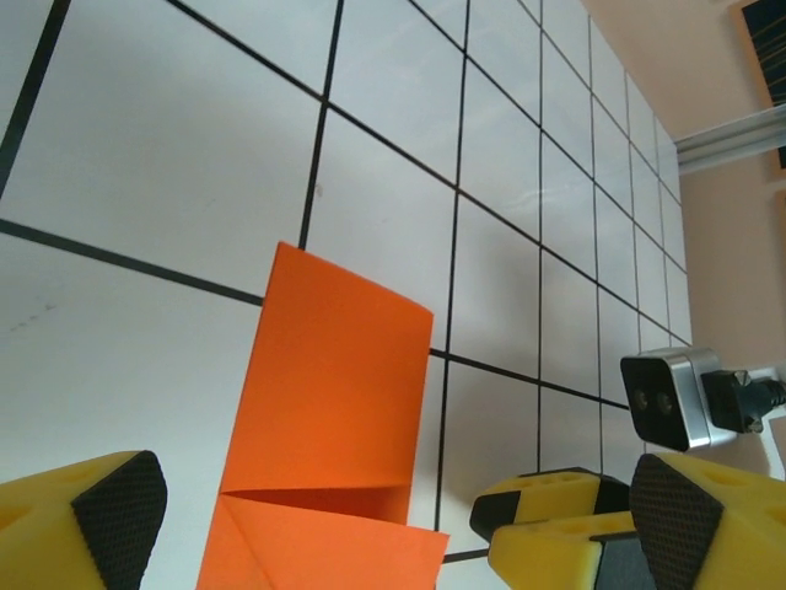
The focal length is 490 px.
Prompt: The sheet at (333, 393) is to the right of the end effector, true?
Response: No.

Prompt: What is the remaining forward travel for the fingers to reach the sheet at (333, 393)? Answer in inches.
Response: Approximately 4 in.

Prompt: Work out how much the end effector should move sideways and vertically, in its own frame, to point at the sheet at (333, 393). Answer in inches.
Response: Left by 1 in, then down by 2 in.

